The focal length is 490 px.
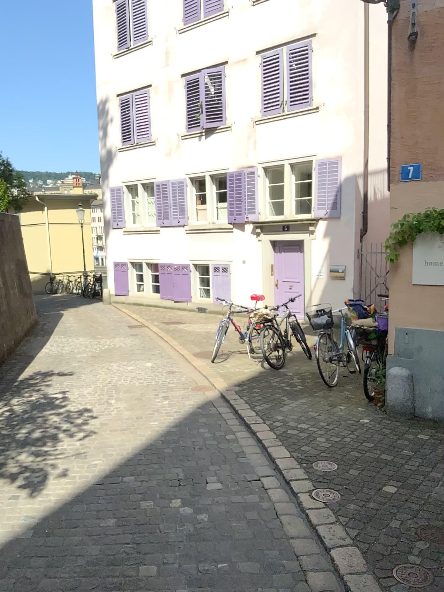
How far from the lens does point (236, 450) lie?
4156 millimetres

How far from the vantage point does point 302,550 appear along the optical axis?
107 inches

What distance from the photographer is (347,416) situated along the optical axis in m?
4.95

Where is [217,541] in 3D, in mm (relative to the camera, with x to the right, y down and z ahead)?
(-32, 1406, 2818)

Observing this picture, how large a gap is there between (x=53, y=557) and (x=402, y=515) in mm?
2017

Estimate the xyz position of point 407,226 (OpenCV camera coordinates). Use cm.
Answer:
(177, -65, 477)

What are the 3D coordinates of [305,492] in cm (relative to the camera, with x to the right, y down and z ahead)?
(56, 135, 336)

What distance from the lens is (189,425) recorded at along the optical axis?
480 cm

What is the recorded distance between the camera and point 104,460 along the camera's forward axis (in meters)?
3.97

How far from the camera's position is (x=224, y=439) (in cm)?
443

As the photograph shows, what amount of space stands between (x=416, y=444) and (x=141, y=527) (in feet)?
8.10

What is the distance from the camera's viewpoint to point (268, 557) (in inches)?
105

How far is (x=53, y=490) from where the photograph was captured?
342cm

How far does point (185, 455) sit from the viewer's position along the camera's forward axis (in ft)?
13.4
